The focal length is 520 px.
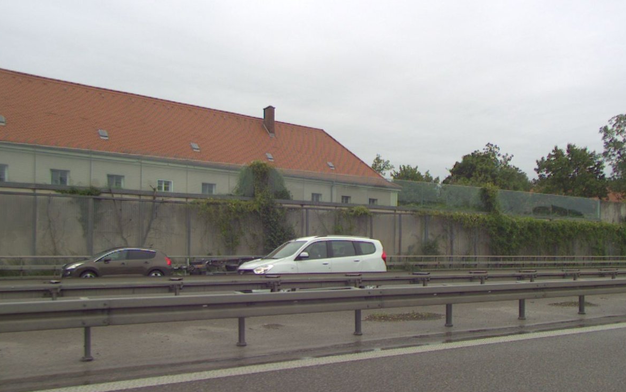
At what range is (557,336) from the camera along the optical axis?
7.85m

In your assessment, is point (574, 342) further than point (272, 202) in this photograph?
No

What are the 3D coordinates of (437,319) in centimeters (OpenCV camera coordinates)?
(221, 212, 924)

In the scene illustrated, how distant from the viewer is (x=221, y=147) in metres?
38.8

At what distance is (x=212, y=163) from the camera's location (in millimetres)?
35931

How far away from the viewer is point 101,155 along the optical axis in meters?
31.4

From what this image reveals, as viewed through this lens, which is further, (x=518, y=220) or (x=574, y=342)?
(x=518, y=220)

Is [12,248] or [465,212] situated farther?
[465,212]

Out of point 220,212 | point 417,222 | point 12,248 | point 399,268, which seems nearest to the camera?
point 399,268

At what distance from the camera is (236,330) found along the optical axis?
7758mm

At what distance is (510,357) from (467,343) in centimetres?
83

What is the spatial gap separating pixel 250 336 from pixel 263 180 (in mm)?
24315

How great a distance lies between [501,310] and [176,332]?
6.76m

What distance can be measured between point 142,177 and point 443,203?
21.6m

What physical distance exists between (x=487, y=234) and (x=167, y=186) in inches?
959

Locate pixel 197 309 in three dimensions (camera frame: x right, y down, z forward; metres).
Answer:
(-1.43, 1.35, 6.36)

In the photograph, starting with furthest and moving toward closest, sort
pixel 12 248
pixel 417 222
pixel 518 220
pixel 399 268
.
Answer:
pixel 518 220, pixel 417 222, pixel 12 248, pixel 399 268

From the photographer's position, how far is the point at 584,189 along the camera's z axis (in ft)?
223

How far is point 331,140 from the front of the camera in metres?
48.7

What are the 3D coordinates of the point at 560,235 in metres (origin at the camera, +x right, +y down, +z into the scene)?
(21.34, 3.34, 45.93)

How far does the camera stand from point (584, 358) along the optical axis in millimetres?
6541

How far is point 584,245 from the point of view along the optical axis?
48044 millimetres

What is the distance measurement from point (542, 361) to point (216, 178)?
31854mm
